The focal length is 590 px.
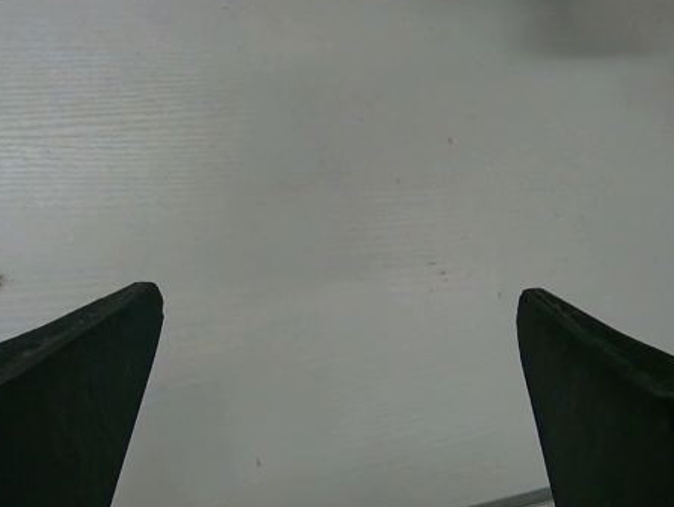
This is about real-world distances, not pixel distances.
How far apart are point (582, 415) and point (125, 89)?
0.249m

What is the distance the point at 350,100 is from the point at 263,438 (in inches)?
6.84

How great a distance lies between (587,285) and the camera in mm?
334

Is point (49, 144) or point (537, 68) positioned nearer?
point (49, 144)

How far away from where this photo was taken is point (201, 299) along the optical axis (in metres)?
0.279

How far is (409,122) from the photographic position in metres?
0.314

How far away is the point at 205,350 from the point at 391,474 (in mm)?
110

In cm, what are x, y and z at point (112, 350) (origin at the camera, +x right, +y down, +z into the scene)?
(-4.6, 2.0, 12.4)

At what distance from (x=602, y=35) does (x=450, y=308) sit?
0.656 feet

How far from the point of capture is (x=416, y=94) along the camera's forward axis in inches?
12.49

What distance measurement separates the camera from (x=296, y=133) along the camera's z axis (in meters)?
0.298

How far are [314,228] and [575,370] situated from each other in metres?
0.198

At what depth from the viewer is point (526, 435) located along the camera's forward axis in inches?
12.41

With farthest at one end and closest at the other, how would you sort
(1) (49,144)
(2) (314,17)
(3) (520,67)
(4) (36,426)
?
(3) (520,67) → (2) (314,17) → (1) (49,144) → (4) (36,426)

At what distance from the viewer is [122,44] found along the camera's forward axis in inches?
11.01

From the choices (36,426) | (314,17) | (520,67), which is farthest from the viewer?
(520,67)

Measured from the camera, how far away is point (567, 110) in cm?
34.1

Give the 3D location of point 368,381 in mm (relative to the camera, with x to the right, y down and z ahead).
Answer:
(16, 63, 296)

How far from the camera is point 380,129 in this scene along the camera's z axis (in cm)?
31.0

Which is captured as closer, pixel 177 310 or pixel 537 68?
pixel 177 310

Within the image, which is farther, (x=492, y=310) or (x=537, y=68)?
(x=537, y=68)

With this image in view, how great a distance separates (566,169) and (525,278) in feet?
0.231

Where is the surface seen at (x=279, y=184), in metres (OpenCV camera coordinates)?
(-0.028, -0.034, 0.293)
